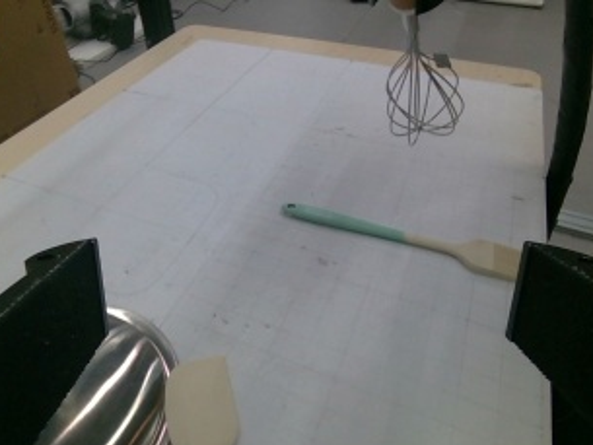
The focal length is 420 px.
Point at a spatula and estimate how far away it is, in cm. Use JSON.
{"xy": [199, 403], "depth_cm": 25.7}
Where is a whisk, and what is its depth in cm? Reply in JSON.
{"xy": [426, 103], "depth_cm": 51.2}
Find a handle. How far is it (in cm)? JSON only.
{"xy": [317, 216], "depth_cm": 36.7}
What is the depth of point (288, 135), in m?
0.469
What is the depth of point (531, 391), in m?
0.258
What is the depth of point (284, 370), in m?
0.274
